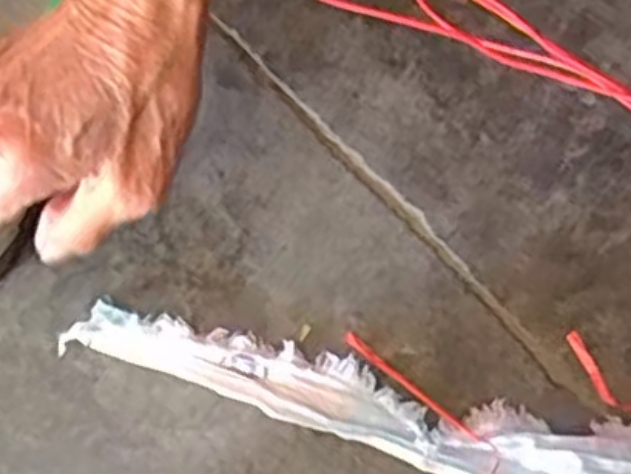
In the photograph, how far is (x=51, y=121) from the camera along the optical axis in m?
0.31

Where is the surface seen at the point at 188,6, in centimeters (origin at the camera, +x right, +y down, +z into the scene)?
(-4.3, -7.9, 31.7)

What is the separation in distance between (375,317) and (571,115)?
139mm

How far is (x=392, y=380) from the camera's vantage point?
0.42 meters

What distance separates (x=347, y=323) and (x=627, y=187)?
5.86 inches

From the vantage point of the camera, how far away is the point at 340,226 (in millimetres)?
443

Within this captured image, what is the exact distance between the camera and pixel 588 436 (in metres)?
0.41

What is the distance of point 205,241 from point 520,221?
0.15m

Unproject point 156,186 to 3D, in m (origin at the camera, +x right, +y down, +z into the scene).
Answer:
(-0.055, -0.018, 0.325)

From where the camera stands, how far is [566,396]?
42.4 centimetres

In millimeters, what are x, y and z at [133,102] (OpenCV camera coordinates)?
(-61, -45, 314)

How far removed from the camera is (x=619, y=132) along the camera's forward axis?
0.45 m

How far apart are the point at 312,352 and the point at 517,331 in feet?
0.31

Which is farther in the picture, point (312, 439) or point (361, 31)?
point (361, 31)

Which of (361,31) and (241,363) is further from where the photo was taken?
(361,31)

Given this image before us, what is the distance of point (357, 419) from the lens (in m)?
0.42

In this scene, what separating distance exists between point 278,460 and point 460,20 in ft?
0.76

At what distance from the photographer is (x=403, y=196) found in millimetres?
445

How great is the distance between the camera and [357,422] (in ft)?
1.37

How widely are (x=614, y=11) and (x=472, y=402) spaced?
21.0 cm
